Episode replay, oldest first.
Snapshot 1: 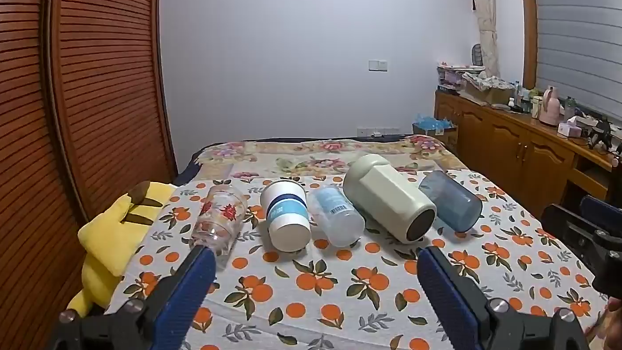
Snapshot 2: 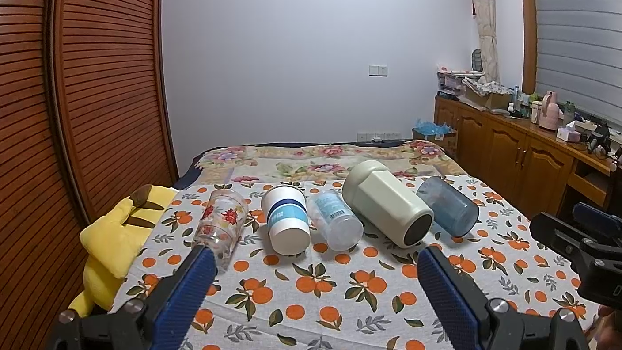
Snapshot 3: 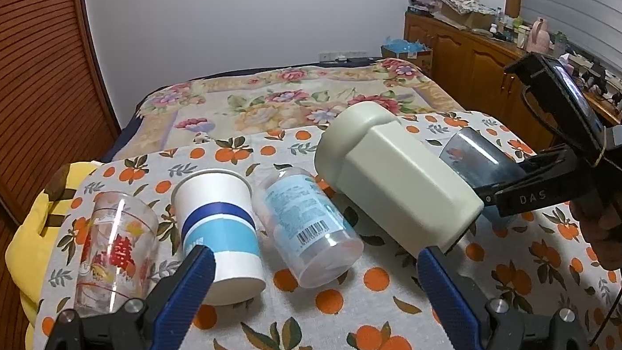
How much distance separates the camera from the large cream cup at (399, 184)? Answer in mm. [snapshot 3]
Roughly 189 mm from the viewpoint.

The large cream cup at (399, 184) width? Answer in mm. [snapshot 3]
The large cream cup at (399, 184): about 73 mm.

